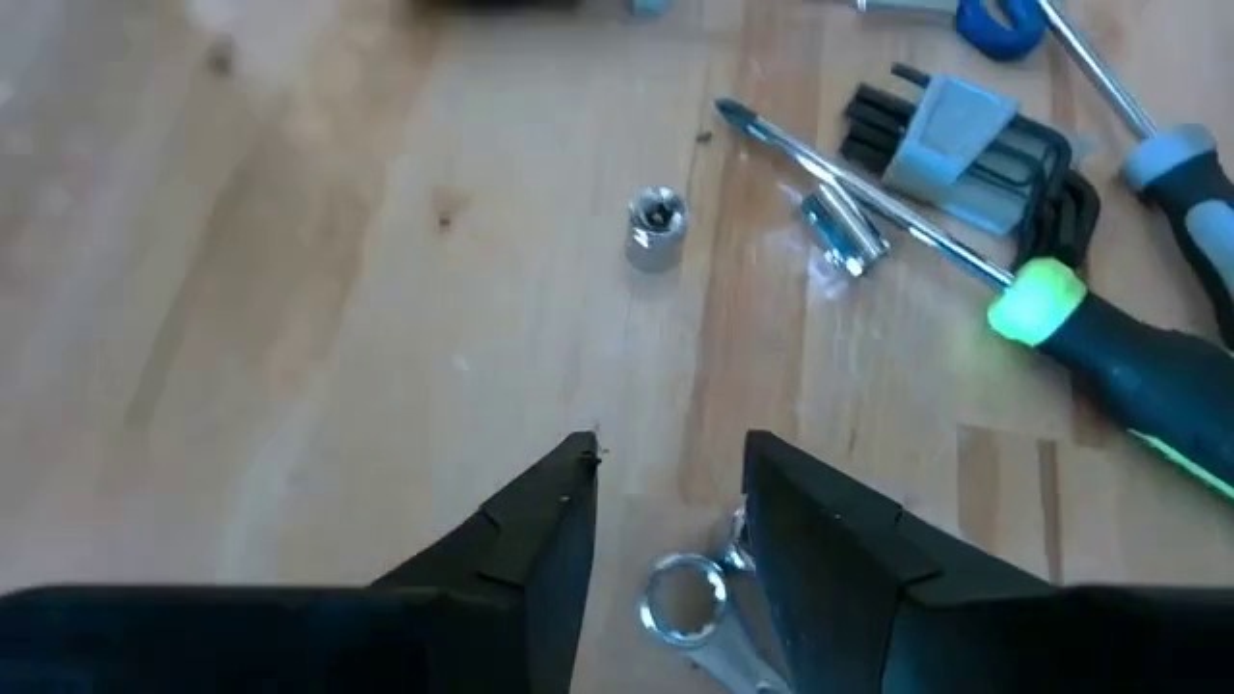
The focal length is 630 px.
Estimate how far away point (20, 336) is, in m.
0.171
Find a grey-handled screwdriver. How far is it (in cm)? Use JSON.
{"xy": [1171, 170], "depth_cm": 18.5}
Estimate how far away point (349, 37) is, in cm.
21.2
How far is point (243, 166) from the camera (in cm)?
19.3
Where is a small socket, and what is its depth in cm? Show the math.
Location: (658, 205)
Edges: (629, 229), (687, 229)
Size in the image = 687 - 629 = 58 px
Real size ~ 1.7 cm
Depth = focal length * real size / size in the image = 630 * 1.7 / 58 = 18.5 cm
